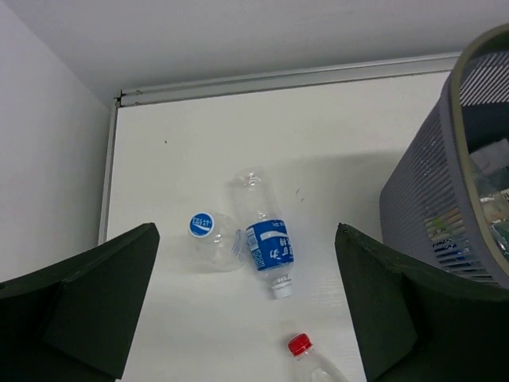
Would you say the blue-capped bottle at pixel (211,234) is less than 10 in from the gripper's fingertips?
yes
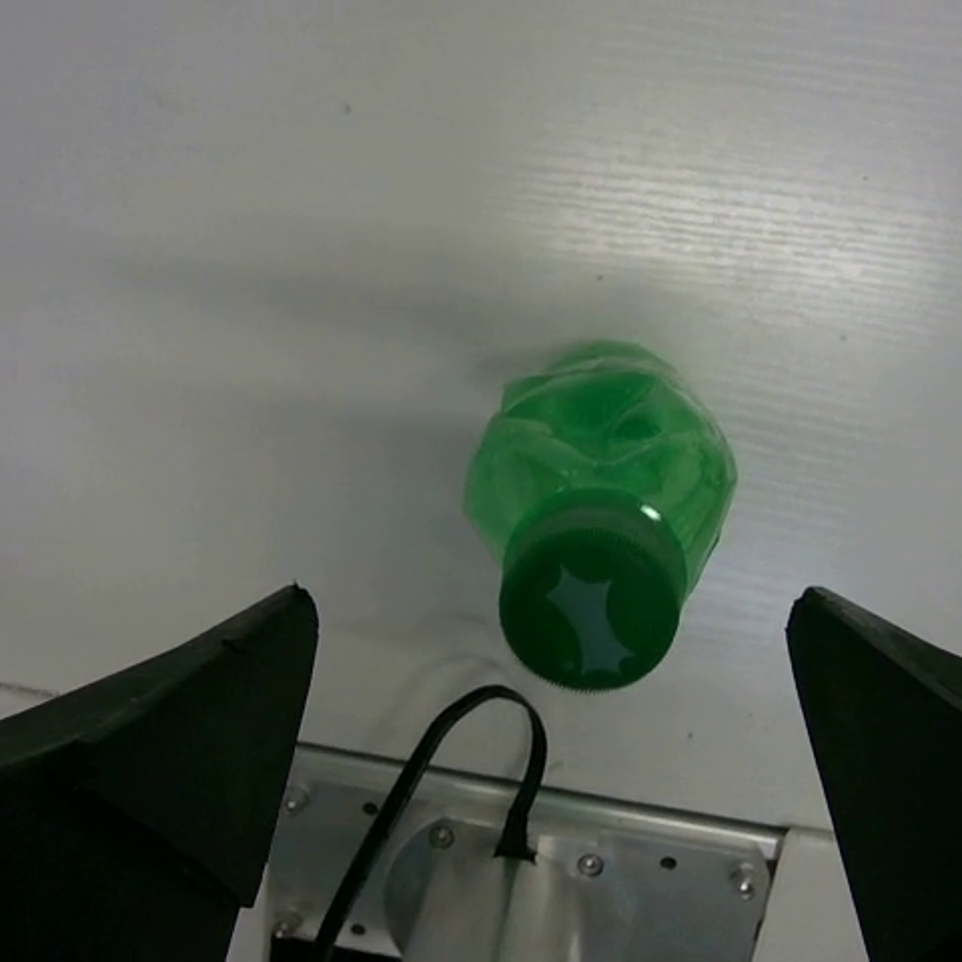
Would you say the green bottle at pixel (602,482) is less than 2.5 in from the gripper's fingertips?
yes
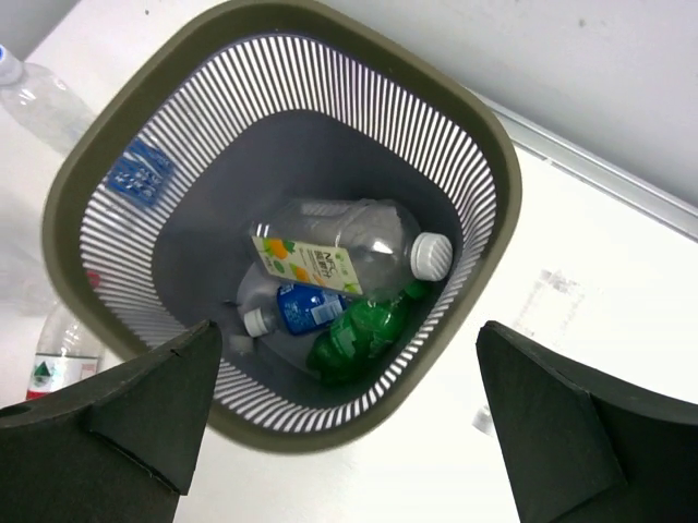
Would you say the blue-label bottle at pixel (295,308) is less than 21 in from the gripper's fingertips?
yes
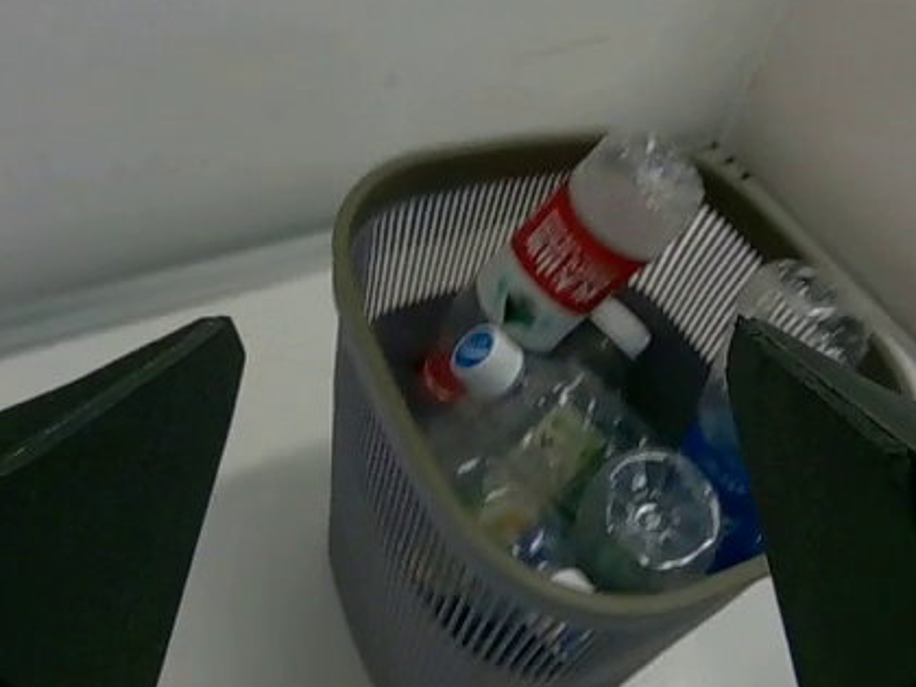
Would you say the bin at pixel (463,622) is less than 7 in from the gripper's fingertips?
no
